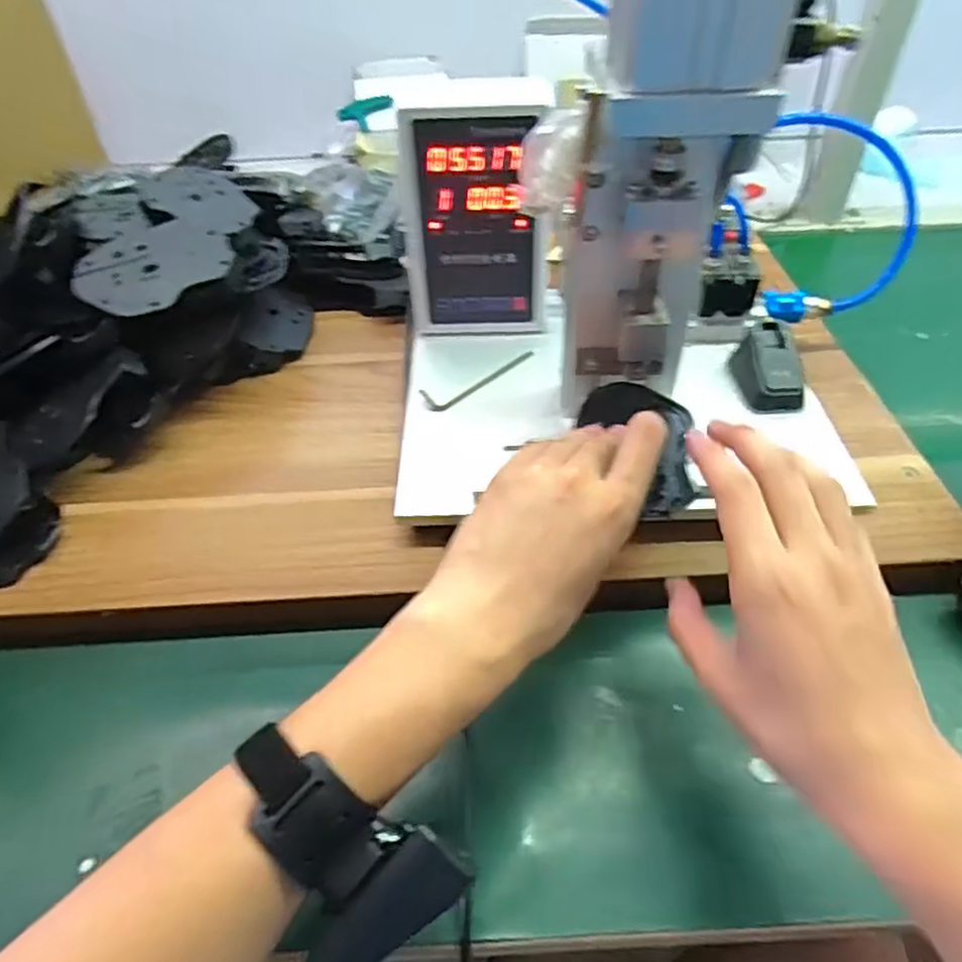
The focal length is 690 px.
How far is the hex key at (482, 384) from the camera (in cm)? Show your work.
Endpoints: (420, 395), (533, 355)
True span ≈ 9.4 cm
Span in pixels = √((533 − 420)² + (395 − 355)²) = 120 px
Depth = focal length × true span / span in pixels = 690 × 9.4 / 120 = 54.0 cm
